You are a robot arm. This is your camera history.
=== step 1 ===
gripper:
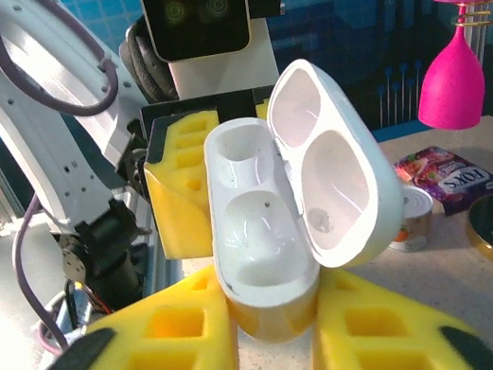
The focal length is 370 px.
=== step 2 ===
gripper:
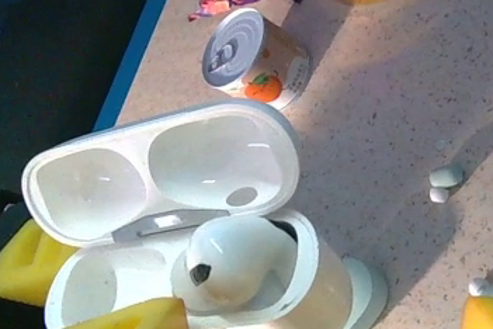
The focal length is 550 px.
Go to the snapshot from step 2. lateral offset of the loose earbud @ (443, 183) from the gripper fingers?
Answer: Right: 7.8 cm
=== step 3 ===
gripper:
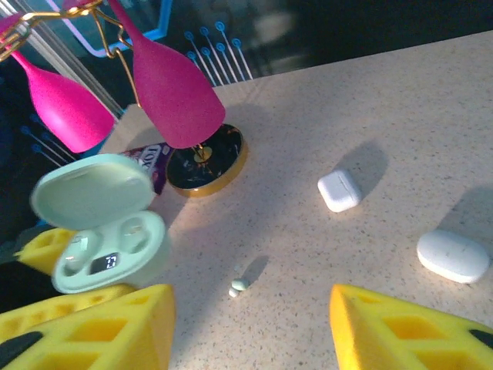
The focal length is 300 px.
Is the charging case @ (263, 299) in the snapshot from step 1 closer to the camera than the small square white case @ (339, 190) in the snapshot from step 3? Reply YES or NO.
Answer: YES
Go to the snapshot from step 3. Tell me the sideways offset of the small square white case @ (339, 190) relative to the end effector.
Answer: Right: 11.4 cm
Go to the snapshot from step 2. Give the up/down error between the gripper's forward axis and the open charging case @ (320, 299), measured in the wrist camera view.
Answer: Up: 0.3 cm
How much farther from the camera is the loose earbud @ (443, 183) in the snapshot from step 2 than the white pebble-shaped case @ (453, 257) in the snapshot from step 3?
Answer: 6.3 cm
